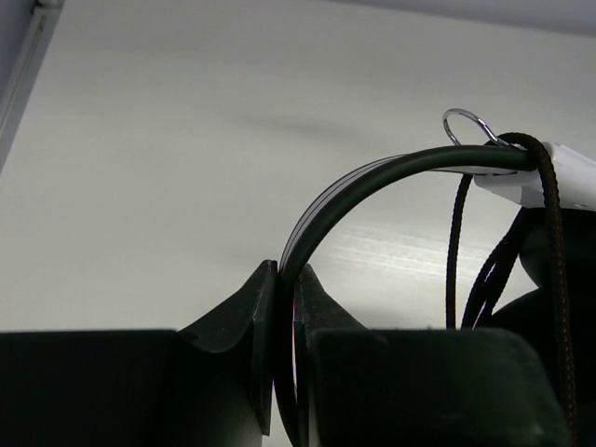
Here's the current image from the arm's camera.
* **viewer distance to the white cup mount located at <573, 178>:** 0.135m.
* **point <372, 248> depth from viewpoint:** 0.403m.
* **estimated depth of point <362, 61>:** 0.463m.
* **point <389, 154> range from camera:** 0.433m.
* **relative depth point <164, 214> wrt point <267, 333>:** 0.313m.
